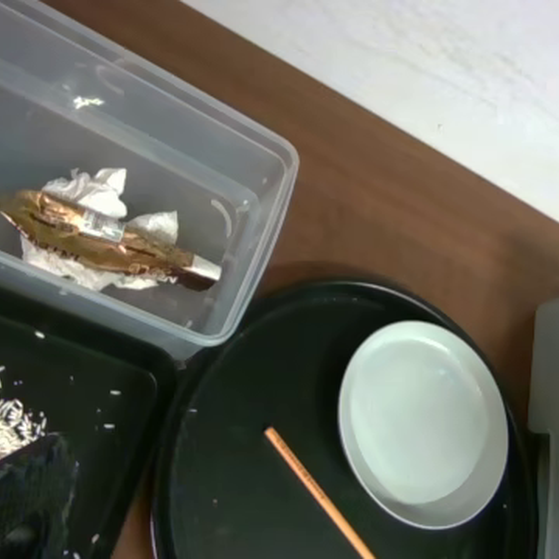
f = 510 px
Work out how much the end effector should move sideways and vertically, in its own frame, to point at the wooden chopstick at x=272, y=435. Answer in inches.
In the tool frame, pointing the fingers straight at the wooden chopstick at x=272, y=435 calls for a shift of 2 inches left and 9 inches down.
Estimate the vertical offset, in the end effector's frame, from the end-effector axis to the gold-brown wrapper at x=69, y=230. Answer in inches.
You'd move 2 inches down.
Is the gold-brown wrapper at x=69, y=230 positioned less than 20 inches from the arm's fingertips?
Yes.
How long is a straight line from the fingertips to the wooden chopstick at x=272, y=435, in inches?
I estimate 14 inches.
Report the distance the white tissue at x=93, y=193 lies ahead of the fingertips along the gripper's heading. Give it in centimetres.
The white tissue at x=93, y=193 is 30 centimetres ahead.
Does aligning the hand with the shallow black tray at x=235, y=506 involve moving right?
No.
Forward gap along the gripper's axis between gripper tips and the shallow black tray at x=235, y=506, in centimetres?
21 centimetres ahead.
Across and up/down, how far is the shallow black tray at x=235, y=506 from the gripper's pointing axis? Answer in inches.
It's 3 inches left and 10 inches down in the gripper's frame.
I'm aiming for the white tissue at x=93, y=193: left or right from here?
Confirmed: left.
